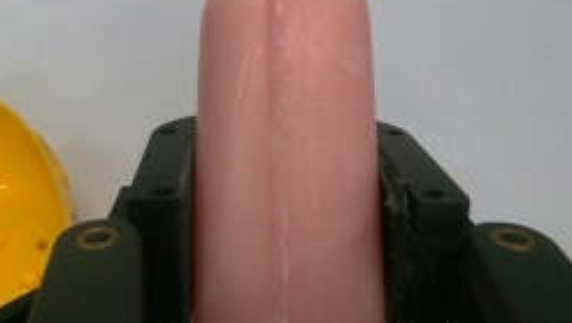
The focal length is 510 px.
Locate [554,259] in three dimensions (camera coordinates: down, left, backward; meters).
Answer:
(0.014, -0.037, -0.073)

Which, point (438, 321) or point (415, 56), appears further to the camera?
point (415, 56)

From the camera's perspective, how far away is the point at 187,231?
0.268 ft

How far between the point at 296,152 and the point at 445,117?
187mm

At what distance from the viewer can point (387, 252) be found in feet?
0.281

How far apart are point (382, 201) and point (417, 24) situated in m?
0.201

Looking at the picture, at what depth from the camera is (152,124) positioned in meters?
0.230

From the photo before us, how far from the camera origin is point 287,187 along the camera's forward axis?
79 millimetres

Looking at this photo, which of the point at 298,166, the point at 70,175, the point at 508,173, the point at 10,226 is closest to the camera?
the point at 298,166

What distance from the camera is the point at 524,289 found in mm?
67

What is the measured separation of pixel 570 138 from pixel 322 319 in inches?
8.79

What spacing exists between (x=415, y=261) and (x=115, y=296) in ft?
0.148

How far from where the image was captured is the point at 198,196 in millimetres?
85

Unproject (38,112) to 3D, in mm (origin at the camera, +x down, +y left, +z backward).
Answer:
(-23, 115, -225)

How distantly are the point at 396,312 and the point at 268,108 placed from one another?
3.9 centimetres

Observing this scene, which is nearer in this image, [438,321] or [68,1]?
[438,321]

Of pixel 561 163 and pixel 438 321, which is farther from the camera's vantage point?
pixel 561 163

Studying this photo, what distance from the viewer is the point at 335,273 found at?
79mm

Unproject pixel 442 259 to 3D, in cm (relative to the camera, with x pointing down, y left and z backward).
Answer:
(1.5, -2.4, -8.0)

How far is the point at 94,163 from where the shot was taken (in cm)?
22.0

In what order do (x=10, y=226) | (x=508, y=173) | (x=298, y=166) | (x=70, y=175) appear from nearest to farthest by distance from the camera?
(x=298, y=166) → (x=10, y=226) → (x=70, y=175) → (x=508, y=173)

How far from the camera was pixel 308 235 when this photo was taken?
0.079 m
